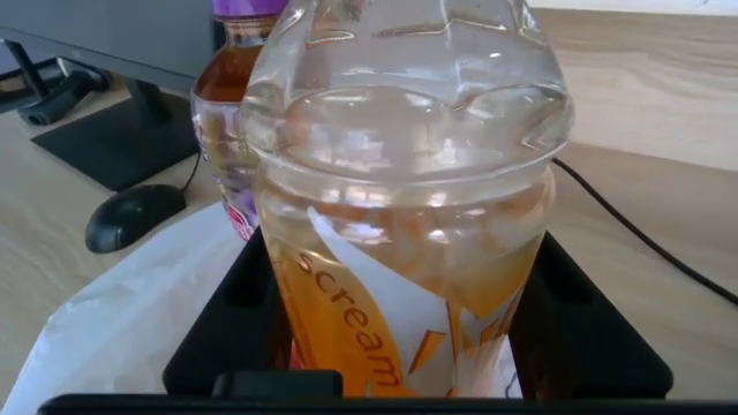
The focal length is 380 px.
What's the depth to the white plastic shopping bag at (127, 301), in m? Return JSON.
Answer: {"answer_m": 0.174}
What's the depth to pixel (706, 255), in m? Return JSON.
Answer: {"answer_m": 0.271}
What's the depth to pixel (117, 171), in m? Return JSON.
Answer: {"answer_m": 0.414}
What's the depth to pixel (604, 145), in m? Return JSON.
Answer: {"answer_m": 0.386}
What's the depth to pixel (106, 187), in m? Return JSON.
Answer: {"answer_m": 0.399}
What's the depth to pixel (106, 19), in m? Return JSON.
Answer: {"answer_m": 0.345}
